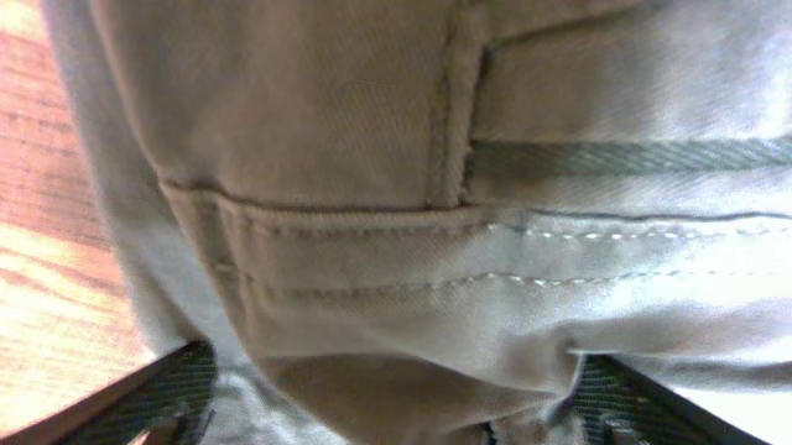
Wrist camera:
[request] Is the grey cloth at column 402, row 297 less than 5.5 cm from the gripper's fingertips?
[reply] Yes.
